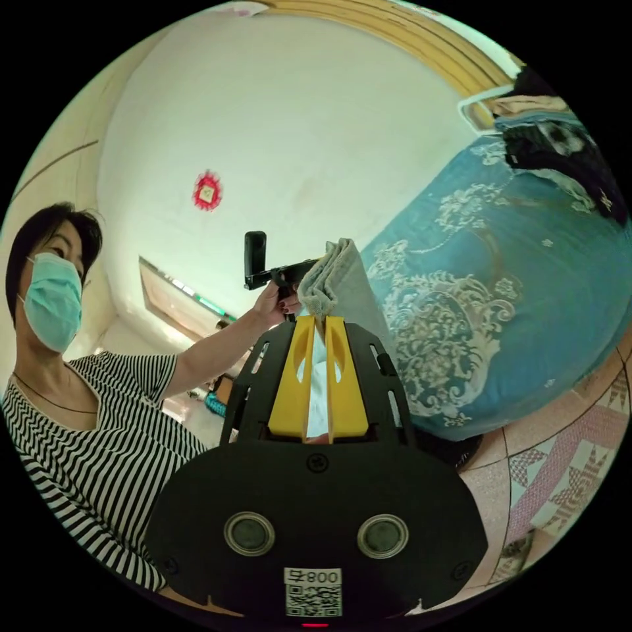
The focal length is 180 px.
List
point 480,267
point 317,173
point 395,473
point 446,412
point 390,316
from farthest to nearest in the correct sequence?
point 317,173, point 390,316, point 480,267, point 446,412, point 395,473

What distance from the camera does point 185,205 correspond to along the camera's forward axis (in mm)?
1095

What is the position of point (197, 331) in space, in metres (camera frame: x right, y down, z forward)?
(-2.016, 0.168, 2.711)

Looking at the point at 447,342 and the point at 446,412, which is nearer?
the point at 446,412

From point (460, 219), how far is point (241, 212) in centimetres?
134.2

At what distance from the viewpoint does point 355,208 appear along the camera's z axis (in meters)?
1.044

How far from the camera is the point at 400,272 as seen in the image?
28.50 inches

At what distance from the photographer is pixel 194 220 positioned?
120.1cm

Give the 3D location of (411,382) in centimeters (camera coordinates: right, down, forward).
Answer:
(24.6, 15.9, 43.3)

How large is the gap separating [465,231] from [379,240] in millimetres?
625

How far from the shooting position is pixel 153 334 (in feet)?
9.967

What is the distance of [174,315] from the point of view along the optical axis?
2542mm

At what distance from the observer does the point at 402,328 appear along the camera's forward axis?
57.0 cm

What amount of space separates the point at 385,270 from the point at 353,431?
0.889 m

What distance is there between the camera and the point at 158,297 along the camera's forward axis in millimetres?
2209

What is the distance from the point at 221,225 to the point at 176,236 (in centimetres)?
57.8

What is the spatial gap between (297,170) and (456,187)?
900 millimetres

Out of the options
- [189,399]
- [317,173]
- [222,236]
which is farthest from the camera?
[189,399]

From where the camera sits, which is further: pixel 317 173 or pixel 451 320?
pixel 317 173

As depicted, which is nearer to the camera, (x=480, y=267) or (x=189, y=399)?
(x=480, y=267)

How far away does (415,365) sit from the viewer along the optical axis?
0.449 meters

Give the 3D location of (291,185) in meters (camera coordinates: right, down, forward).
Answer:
(-0.171, -0.870, 0.988)

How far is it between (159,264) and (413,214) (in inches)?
101.70
